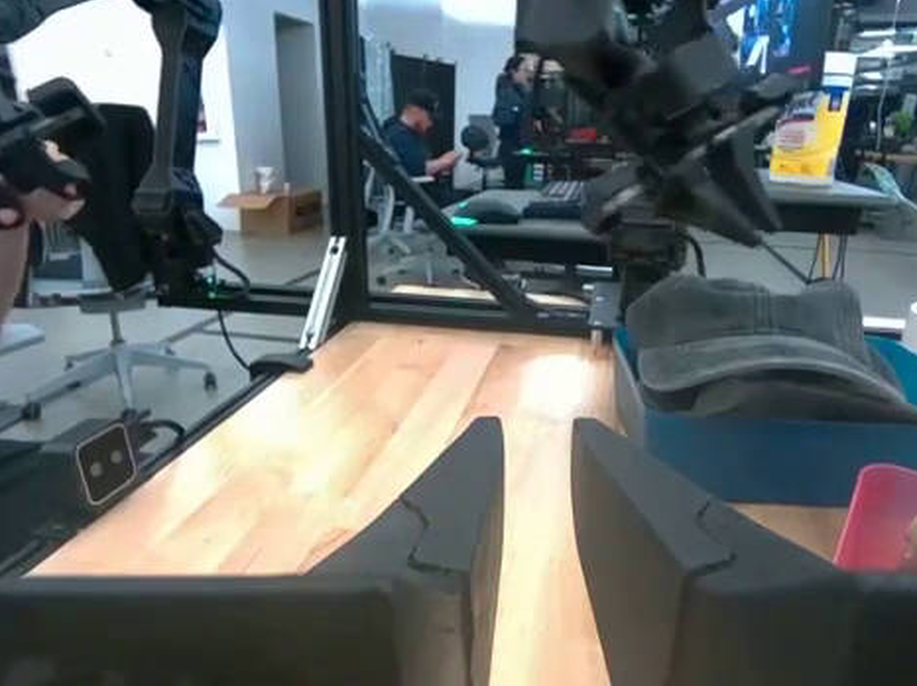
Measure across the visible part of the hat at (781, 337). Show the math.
Physical size ≈ 16.1 cm
Edge pixels: (629, 332), (863, 341)
Size in pixels = √((863 − 629)² + (341 − 332)²) = 234 px
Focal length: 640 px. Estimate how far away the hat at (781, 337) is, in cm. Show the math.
Depth = focal length × physical size / size in pixels = 640 × 16.1 / 234 = 44.0 cm
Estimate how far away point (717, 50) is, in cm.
41.9
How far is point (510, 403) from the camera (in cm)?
59.3
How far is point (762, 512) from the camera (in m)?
0.431
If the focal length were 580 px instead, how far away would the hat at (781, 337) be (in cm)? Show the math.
Depth = focal length × physical size / size in pixels = 580 × 16.1 / 234 = 39.9 cm
